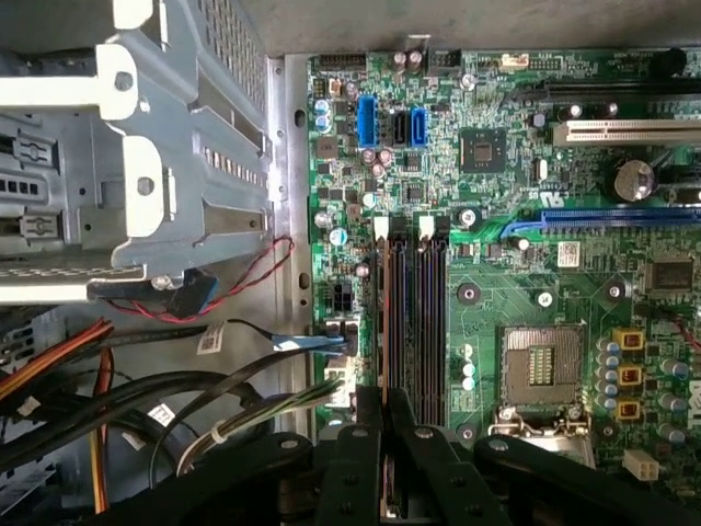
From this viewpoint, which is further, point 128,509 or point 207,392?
point 207,392

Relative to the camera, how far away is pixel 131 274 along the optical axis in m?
0.091

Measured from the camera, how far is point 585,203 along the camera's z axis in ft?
0.714

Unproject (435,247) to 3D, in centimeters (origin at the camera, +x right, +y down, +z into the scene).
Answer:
(4.1, -1.0, 21.2)

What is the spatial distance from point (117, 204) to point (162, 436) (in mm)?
124

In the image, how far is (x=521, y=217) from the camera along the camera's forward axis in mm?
218

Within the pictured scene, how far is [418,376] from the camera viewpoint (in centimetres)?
22.0

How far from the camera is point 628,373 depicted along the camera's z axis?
22.0 cm

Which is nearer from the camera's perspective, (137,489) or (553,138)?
(553,138)

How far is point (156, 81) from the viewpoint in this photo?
8.4 cm

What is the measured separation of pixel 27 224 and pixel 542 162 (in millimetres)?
251

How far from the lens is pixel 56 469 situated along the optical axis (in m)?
0.238

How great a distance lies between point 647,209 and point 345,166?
15.3 centimetres

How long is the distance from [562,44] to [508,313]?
13.5 cm

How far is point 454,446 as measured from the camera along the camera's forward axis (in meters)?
0.109

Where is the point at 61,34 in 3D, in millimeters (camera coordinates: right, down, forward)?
(-127, -102, 188)

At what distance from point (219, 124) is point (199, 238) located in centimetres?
4.3

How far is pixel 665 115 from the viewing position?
0.688 ft

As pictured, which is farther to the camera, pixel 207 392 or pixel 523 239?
pixel 523 239

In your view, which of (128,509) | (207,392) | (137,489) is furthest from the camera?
(137,489)

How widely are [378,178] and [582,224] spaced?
10.4 cm

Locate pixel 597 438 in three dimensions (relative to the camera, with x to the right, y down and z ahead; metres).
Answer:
(0.131, 0.091, 0.229)

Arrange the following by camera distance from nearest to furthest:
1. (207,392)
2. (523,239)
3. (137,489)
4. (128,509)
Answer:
1. (128,509)
2. (207,392)
3. (523,239)
4. (137,489)
